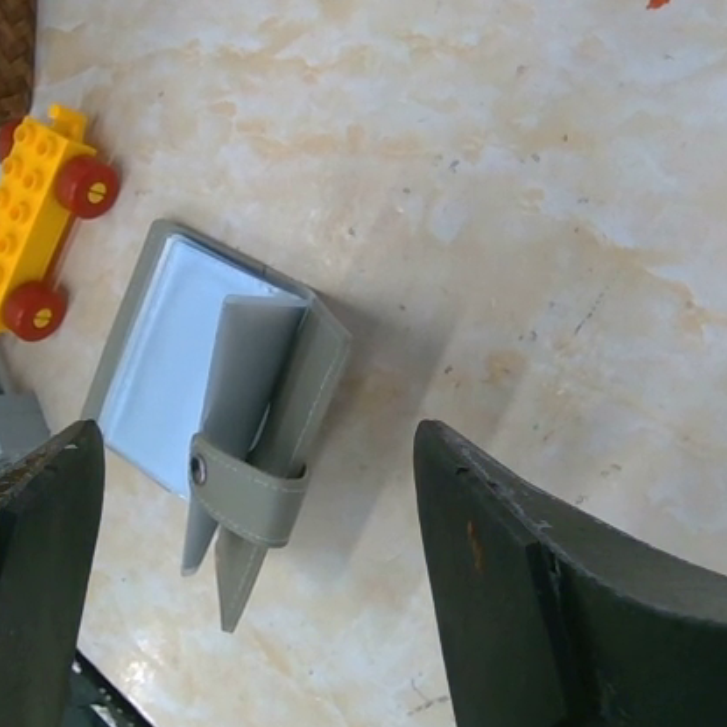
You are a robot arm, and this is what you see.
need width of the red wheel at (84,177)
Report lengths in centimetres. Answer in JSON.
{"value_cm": 2.7}
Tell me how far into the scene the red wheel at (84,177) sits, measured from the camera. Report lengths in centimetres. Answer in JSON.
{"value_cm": 33.2}
